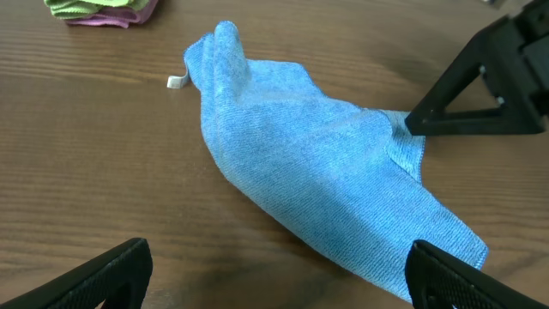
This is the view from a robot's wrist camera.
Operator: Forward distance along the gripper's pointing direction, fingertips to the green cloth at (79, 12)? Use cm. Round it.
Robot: 28
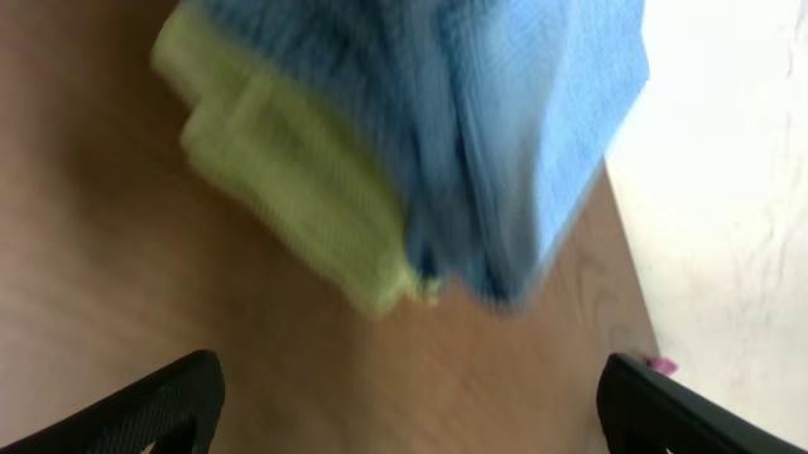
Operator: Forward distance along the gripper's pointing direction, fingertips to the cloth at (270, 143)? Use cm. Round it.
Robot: 7
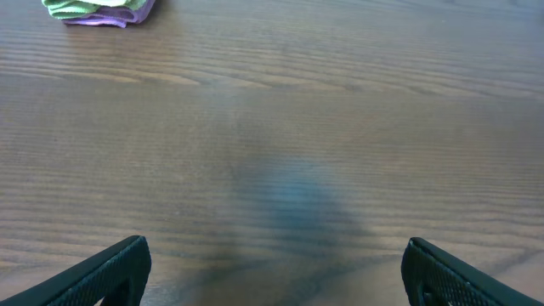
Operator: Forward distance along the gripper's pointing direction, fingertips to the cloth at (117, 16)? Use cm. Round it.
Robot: 29
